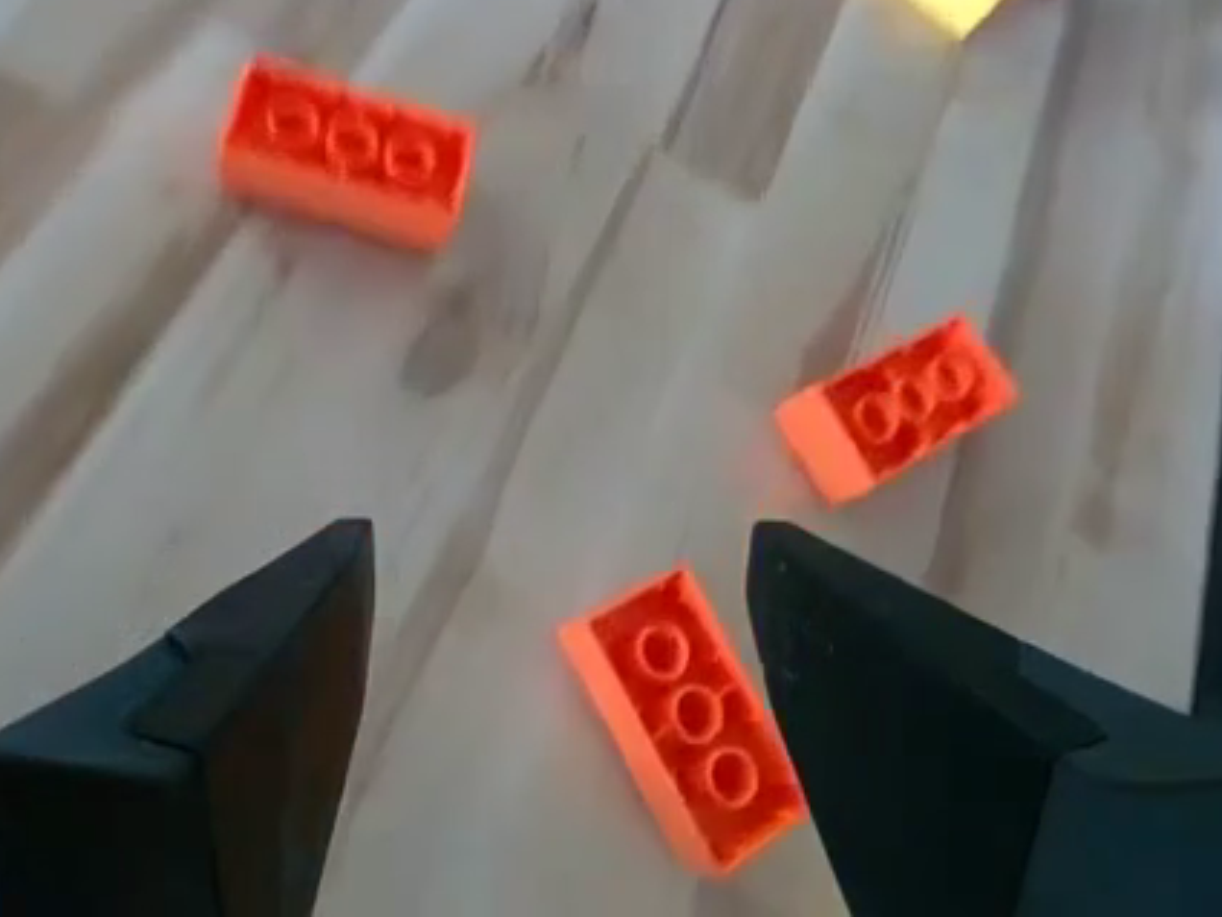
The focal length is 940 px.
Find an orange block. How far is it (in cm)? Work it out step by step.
Location: (687, 716)
Endpoints: (621, 599), (758, 849)
Size in pixels = √((758 − 621)² + (849 − 599)²) = 285 px
Real size ≈ 6.3 cm
Depth = focal length × real size ÷ size in pixels = 940 × 6.3 ÷ 285 = 20.8 cm
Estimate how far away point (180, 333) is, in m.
0.24
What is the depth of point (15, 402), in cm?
22.4
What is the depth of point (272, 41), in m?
0.28
